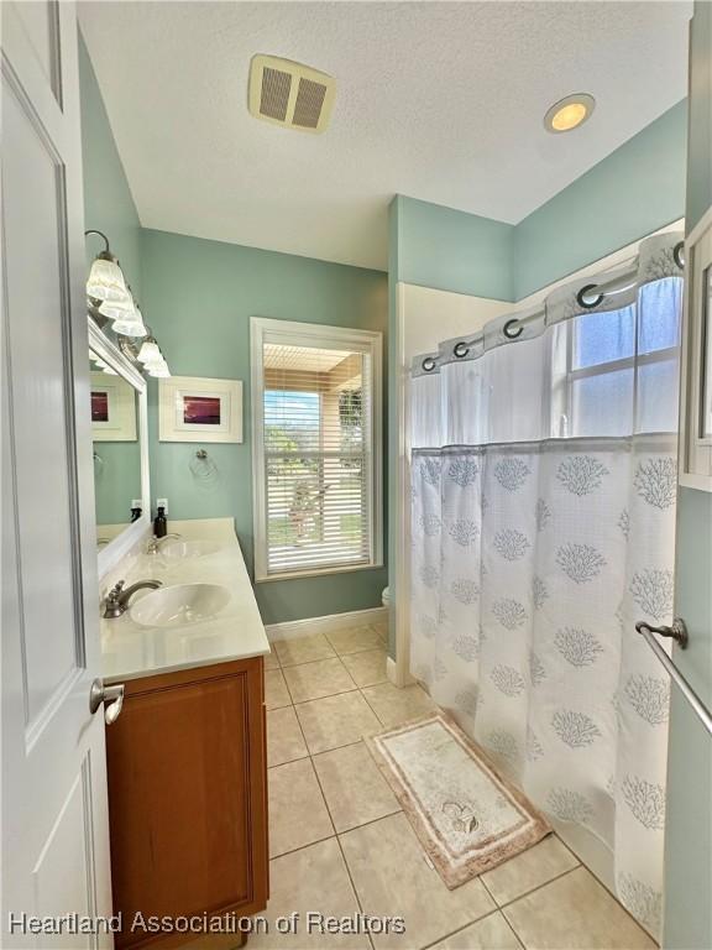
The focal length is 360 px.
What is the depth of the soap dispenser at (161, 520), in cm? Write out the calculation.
Endpoints: (160, 505), (160, 539)
True size ≈ 20.1 cm
Apparent size = 539 - 505 = 34 px
Depth = focal length · true size / apparent size = 360 · 20.1 / 34 = 212.8 cm
